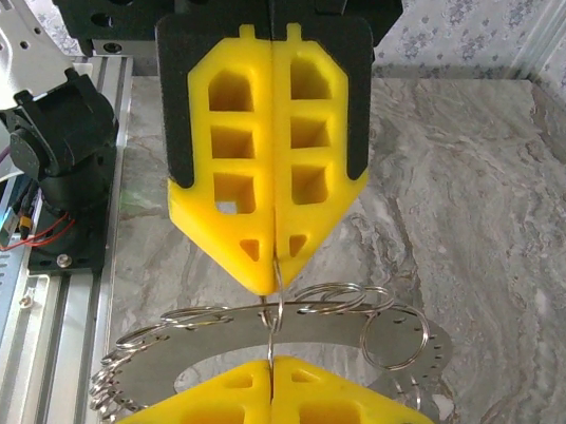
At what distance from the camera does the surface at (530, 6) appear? 737 millimeters.
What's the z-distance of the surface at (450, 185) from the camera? 560 millimeters.
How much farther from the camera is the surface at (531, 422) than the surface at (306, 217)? 261 millimeters.
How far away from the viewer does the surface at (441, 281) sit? 454 millimeters.
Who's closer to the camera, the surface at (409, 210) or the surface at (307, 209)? The surface at (307, 209).
